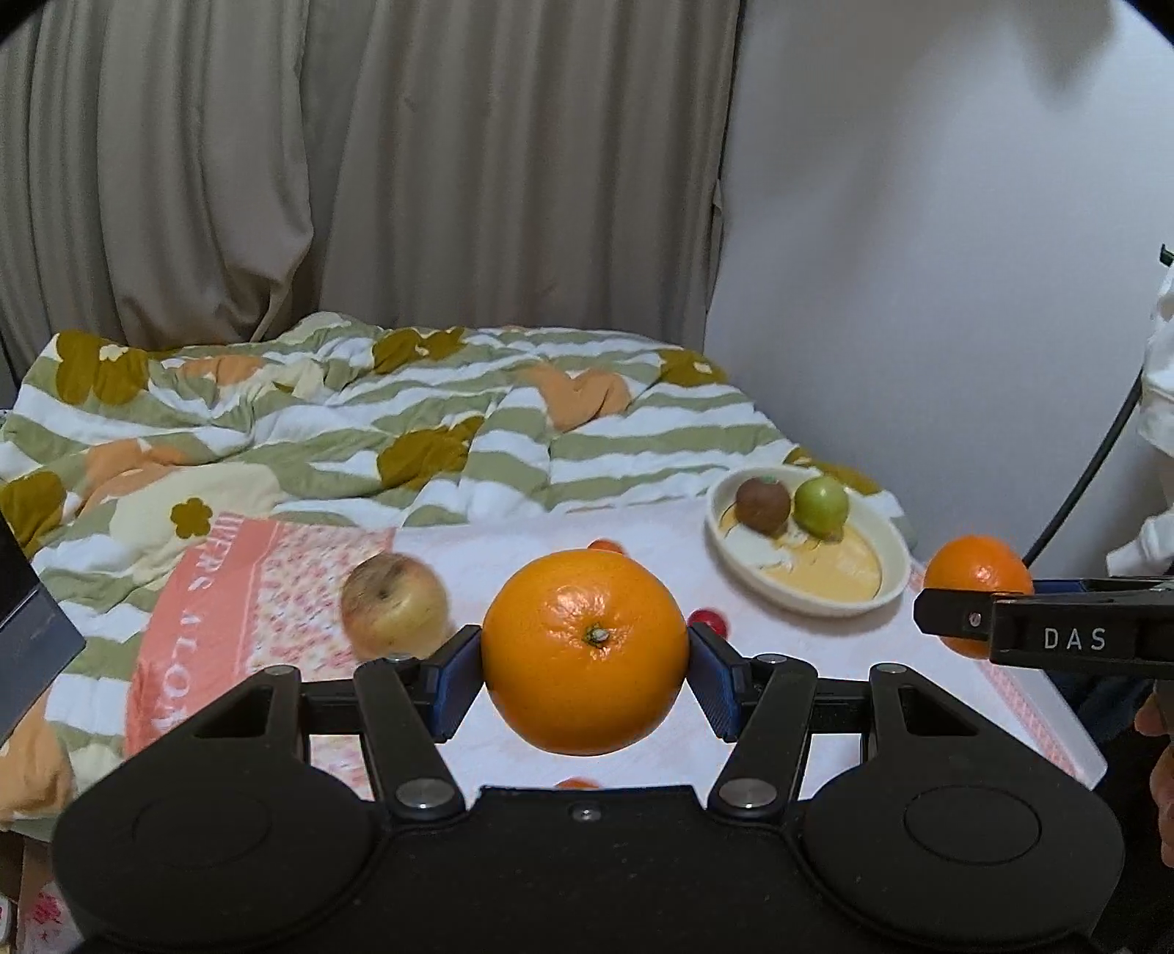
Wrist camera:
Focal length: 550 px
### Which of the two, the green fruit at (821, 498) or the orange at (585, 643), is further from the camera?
The green fruit sits farther back.

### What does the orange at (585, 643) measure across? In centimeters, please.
roughly 5.1 centimeters

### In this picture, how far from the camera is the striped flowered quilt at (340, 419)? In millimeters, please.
The striped flowered quilt at (340, 419) sits about 858 millimeters away.

